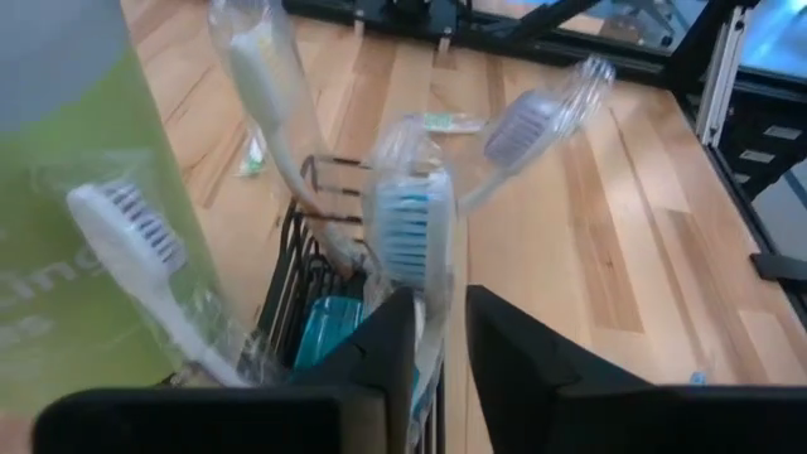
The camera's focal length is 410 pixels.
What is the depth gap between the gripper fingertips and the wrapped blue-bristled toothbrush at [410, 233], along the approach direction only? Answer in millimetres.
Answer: about 11 millimetres
